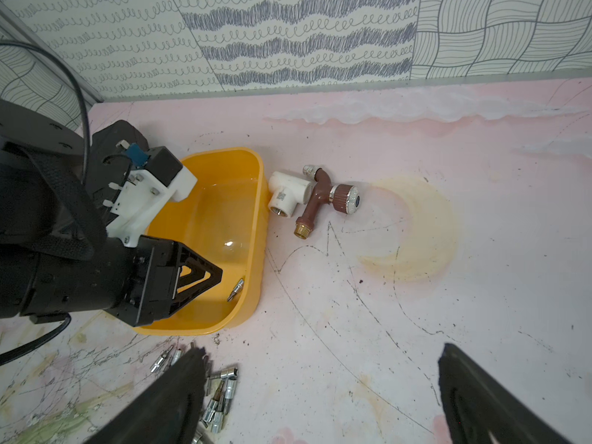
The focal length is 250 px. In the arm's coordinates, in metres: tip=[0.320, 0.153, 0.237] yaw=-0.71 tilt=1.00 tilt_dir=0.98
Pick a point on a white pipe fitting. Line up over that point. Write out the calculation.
White pipe fitting: at (291, 190)
Where the gripper would land: (354, 368)
Error right in the picture ≈ -0.077 m
Error up in the picture ≈ 0.211 m
Picture right, in the arm's axes = (cos(yaw), sin(yaw)) = (cos(-0.71), sin(-0.71)) = (0.758, -0.652)
Picture up, in the arm's axes = (-sin(yaw), cos(yaw)) = (0.652, 0.758)
Move = error right × picture right + error up × picture up = -0.077 × (0.758, -0.652) + 0.211 × (0.652, 0.758) = (0.079, 0.210) m
New position = tip + move = (0.320, 0.153) + (0.079, 0.210) = (0.399, 0.363) m
Length of the move = √(0.079² + 0.210²) = 0.224 m
Lined up already (within 0.02 m)? 0.224 ≥ 0.02, so no
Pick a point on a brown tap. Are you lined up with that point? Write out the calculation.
Brown tap: at (343, 195)
Where the gripper would land: (354, 368)
Error right in the picture ≈ -0.001 m
Error up in the picture ≈ 0.192 m
Picture right, in the arm's axes = (cos(yaw), sin(yaw)) = (cos(-0.71), sin(-0.71)) = (0.758, -0.652)
Picture up, in the arm's axes = (-sin(yaw), cos(yaw)) = (0.652, 0.758)
Move = error right × picture right + error up × picture up = -0.001 × (0.758, -0.652) + 0.192 × (0.652, 0.758) = (0.124, 0.146) m
New position = tip + move = (0.320, 0.153) + (0.124, 0.146) = (0.444, 0.299) m
Length of the move = √(0.124² + 0.146²) = 0.192 m
Lined up (within 0.02 m)? 0.192 ≥ 0.02, so no
